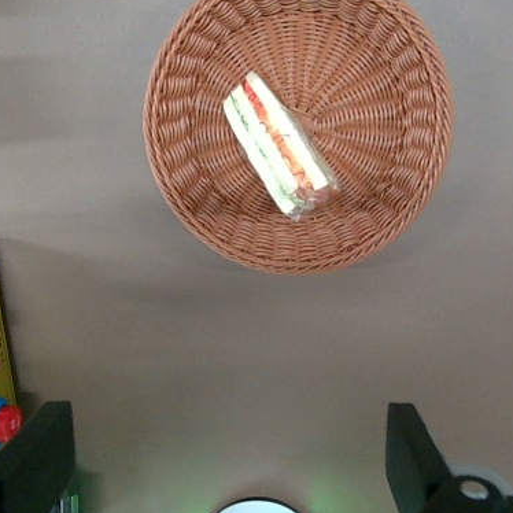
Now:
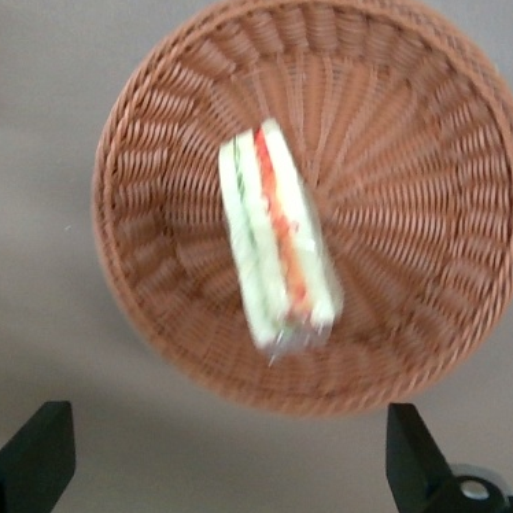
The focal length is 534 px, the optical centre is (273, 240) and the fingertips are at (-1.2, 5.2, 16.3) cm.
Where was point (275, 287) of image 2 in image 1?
[285, 177]
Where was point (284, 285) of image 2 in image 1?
[290, 174]
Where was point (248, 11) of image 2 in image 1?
[213, 4]
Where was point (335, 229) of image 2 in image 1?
[318, 135]
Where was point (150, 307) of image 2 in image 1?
[210, 227]
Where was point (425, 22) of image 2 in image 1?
out of view
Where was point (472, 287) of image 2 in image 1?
[423, 143]
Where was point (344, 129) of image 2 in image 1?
[303, 62]
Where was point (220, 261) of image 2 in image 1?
[246, 183]
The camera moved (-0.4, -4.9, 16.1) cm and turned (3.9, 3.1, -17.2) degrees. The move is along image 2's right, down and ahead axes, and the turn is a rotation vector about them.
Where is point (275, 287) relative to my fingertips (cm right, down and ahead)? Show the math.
In image 1: (285, 177)
Lens distortion: small
With the camera's turn undone = (285, 177) rotated by (-3.9, -3.1, 17.2) degrees = (269, 215)
Parallax in y = 215 - 287 = -72 px
Pixels from centre = 215 - 240 = -25 px
Depth = (focal length * move down - pixels from centre * move ahead) / parallax = (534 * (-4.9) - (-25) * 16.1) / (-72) = (-2616.6 - (-402.5)) / (-72) = -2214.1 / (-72) = 30.8 cm
Right of the camera = (x - centre x) * depth / focal length = (275 - 273) * 30.8 / 534 = 0.1 cm
Down from the camera = (y - centre y) * depth / focal length = (287 - 240) * 30.8 / 534 = 2.7 cm
Offset = (right, down, depth) - fingertips = (0.1, 2.7, 30.8) - (-1.2, 5.2, 16.3) = (1.3, -2.5, 14.5) cm
Between the fingers? no
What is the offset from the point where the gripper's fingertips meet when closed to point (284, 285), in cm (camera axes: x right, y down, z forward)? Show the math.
In image 1: (290, 174)
Lens distortion: small
With the camera's turn undone = (290, 174) rotated by (-3.9, -3.1, 17.2) degrees = (275, 214)
Parallax in y = 214 - 285 = -71 px
Pixels from centre = 214 - 240 = -26 px
Depth = (focal length * move down - pixels from centre * move ahead) / parallax = (534 * (-4.9) - (-26) * 16.1) / (-71) = (-2616.6 - (-418.6)) / (-71) = -2198 / (-71) = 31.0 cm
Right of the camera = (x - centre x) * depth / focal length = (284 - 273) * 31.0 / 534 = 0.6 cm
Down from the camera = (y - centre y) * depth / focal length = (285 - 240) * 31.0 / 534 = 2.6 cm
Offset = (right, down, depth) - fingertips = (0.6, 2.6, 31.0) - (-1.2, 5.2, 16.3) = (1.8, -2.6, 14.7) cm
Between the fingers? no
